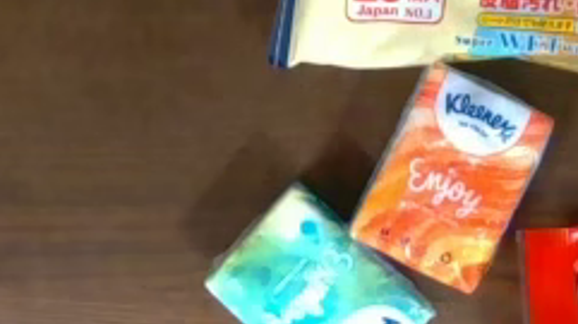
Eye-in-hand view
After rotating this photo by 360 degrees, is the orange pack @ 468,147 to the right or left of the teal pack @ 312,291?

right

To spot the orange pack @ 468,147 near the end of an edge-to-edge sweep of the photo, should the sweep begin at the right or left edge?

left

